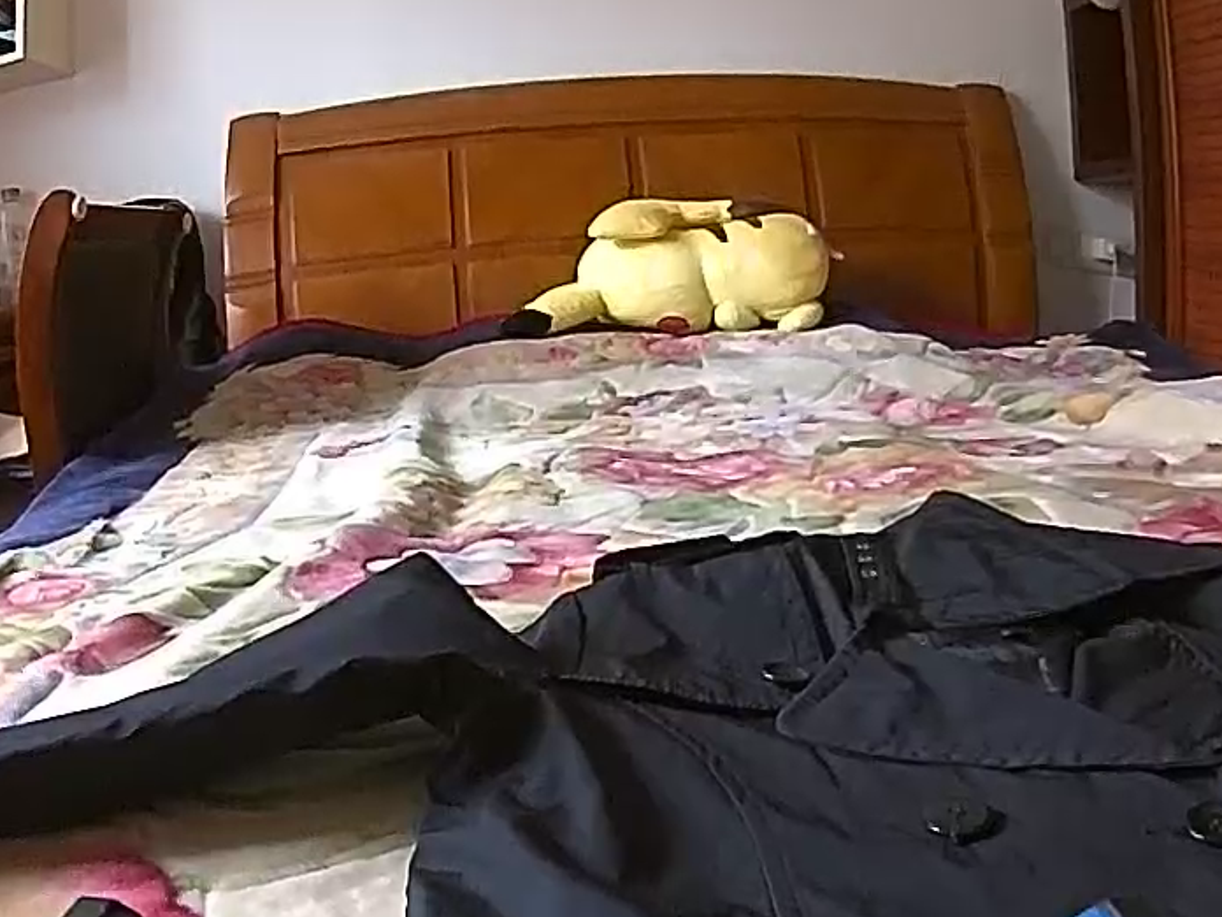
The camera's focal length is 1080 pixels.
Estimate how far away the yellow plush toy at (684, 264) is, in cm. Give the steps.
True size: about 36.7 cm
Opposite edges: (578, 263), (828, 266)
Apparent size = sqrt((828 - 578)^2 + (266 - 263)^2) = 250 px
Distance = focal length * true size / apparent size = 1080 * 36.7 / 250 = 158.5 cm
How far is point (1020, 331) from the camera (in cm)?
177.2
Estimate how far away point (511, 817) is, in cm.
33.2
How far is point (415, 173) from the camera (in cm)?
168.9
